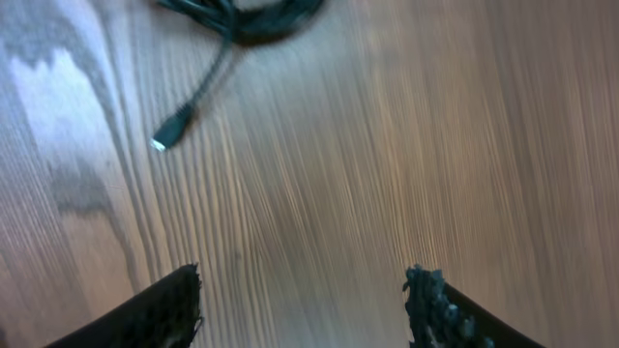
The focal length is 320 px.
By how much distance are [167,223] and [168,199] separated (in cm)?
2.1

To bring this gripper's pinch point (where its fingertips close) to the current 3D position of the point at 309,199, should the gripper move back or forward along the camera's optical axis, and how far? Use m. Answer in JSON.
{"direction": "forward", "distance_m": 0.178}

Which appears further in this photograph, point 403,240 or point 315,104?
point 403,240

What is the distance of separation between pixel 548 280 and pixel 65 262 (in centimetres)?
44.4

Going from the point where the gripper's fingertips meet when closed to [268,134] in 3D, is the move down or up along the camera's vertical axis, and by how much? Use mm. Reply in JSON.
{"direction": "up", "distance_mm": 67}

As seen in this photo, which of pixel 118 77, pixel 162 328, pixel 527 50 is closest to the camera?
pixel 162 328

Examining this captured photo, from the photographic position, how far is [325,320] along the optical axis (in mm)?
287

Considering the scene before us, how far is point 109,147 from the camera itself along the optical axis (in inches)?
9.99

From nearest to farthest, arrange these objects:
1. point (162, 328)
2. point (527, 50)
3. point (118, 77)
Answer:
point (162, 328) → point (118, 77) → point (527, 50)

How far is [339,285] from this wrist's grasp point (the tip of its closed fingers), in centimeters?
20.2

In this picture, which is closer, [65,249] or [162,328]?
[162,328]

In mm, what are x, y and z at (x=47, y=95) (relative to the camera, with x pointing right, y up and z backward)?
(-207, 63, -245)

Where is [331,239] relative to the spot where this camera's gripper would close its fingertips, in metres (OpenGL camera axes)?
(0.020, -0.023, -0.183)

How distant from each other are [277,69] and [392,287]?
220 millimetres

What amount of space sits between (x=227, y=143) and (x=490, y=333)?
9.18 inches

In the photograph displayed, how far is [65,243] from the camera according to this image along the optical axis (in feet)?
0.850

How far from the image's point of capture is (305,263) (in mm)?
279

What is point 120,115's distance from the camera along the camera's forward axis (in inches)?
9.91

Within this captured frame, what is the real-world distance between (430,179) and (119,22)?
0.288 m

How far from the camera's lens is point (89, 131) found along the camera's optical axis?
9.89 inches

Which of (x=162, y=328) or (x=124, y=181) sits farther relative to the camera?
(x=124, y=181)

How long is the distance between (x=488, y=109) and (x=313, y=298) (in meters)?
0.231

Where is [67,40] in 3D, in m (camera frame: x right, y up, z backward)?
(-0.190, 0.105, -0.242)

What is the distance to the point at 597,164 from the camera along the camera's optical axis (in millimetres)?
295

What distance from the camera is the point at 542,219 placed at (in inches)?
11.68

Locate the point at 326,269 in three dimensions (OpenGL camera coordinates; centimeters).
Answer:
(1.4, -8.5, -28.2)

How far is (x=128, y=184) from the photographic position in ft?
0.848
